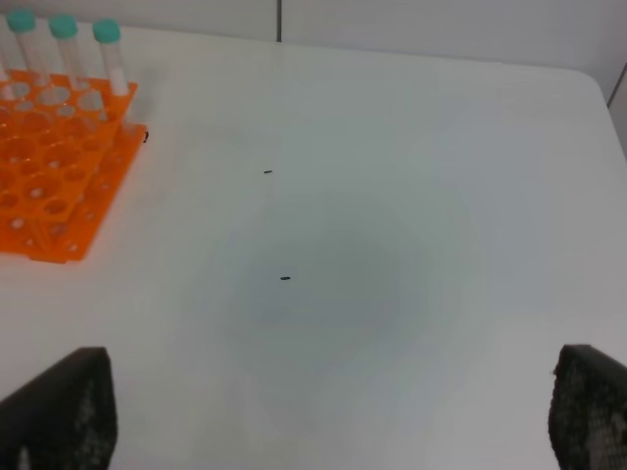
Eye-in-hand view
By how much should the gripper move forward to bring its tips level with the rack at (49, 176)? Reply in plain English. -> 13 in from the fingertips.
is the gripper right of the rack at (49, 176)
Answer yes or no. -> yes
